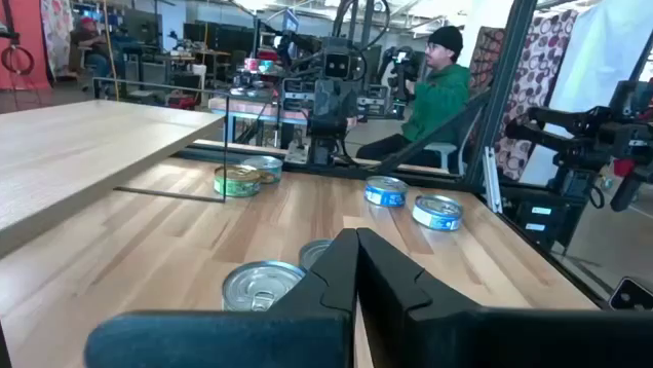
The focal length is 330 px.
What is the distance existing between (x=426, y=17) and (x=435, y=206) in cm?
394.9

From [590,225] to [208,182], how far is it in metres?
2.78

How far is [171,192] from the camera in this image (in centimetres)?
57.5

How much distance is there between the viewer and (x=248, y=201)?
578mm

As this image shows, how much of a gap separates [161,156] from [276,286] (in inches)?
6.60

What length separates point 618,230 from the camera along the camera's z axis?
2172 mm

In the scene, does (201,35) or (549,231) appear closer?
(549,231)

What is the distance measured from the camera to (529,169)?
2.99m

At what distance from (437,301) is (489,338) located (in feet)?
0.08

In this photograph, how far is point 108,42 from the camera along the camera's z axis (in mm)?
3957

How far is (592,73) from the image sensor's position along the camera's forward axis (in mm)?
2479

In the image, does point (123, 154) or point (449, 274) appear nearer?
point (123, 154)

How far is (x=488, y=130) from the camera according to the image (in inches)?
29.07

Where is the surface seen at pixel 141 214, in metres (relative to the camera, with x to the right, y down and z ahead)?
(-0.274, 0.045, 0.490)

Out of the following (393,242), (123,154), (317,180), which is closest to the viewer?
(123,154)

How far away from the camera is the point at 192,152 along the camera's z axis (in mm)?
756

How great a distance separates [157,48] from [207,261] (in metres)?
4.50

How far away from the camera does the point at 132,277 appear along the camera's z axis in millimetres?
358

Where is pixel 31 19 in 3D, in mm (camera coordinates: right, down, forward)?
(-3179, -1775, 3592)

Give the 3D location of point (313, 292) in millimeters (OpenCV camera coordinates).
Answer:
(-2, 21, 64)

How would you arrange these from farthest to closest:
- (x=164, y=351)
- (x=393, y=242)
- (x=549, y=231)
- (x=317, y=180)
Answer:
(x=549, y=231) > (x=317, y=180) > (x=393, y=242) > (x=164, y=351)

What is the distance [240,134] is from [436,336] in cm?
226.3

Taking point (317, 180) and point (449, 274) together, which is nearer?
point (449, 274)
